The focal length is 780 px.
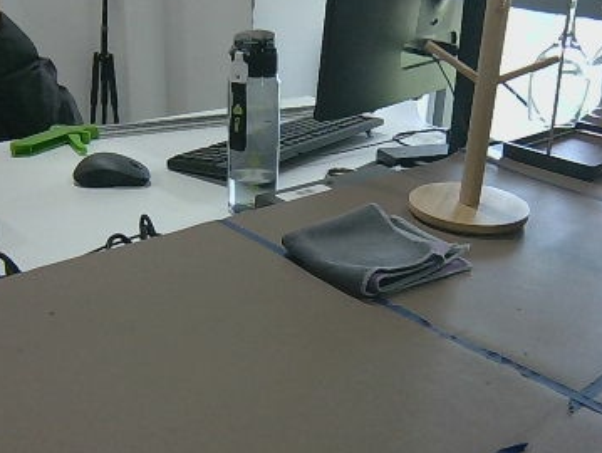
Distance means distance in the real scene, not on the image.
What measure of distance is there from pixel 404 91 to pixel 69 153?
55.6cm

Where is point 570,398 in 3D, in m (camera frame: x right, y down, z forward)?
(0.180, 0.114, 0.505)

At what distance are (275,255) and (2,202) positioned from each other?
1.788 feet

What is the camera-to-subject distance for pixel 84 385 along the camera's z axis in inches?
19.64

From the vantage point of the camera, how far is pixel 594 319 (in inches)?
24.14

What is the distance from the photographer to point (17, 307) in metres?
0.59

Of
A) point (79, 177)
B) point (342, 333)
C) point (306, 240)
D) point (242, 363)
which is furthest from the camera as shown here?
point (79, 177)

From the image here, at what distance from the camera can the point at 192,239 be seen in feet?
2.40

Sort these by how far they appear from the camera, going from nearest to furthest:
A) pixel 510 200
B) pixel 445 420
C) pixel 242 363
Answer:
pixel 445 420
pixel 242 363
pixel 510 200

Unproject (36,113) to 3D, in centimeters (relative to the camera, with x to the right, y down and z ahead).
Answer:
(-51.5, -21.8, 157.5)

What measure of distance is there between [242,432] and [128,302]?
0.19 meters

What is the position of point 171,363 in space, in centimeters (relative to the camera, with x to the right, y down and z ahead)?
(-8.8, 9.3, 52.9)

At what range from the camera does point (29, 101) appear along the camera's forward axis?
1566 mm

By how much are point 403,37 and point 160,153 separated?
45.9 cm

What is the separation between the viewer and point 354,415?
1.571 ft

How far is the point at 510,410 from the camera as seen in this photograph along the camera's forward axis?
19.25 inches

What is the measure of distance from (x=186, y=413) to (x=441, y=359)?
0.609 feet

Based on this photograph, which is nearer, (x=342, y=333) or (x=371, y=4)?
(x=342, y=333)

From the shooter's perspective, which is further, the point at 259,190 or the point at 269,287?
the point at 259,190

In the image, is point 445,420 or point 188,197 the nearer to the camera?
point 445,420

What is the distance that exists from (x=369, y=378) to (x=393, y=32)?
69.9 centimetres

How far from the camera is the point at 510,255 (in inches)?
28.67

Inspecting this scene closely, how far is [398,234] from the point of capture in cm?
73.0
